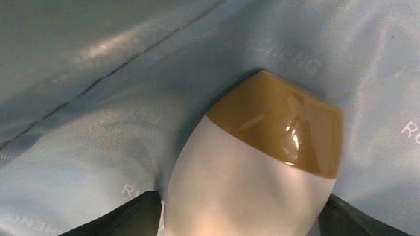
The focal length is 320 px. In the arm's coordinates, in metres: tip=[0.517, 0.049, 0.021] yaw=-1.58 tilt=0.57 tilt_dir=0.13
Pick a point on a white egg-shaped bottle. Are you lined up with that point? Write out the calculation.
White egg-shaped bottle: at (244, 180)
Spot straight below the gripper: (236, 200)
Gap right in the picture ≈ 0.006 m
Gap up in the picture ≈ 0.019 m
Picture right, in the arm's axes = (cos(yaw), sin(yaw)) = (cos(-1.58), sin(-1.58)) = (-0.009, -1.000)
Picture up, in the arm's axes = (-sin(yaw), cos(yaw)) = (1.000, -0.009)
Move = gap right * picture right + gap up * picture up = 0.006 * (-0.009, -1.000) + 0.019 * (1.000, -0.009) = (0.019, -0.006) m
New position = tip + move = (0.517, 0.049) + (0.019, -0.006) = (0.536, 0.043) m
Length of the move = sqrt(0.019^2 + (-0.006)^2) = 0.01992 m
Lined up (within 0.02 m)? 0.01992 < 0.02, so yes
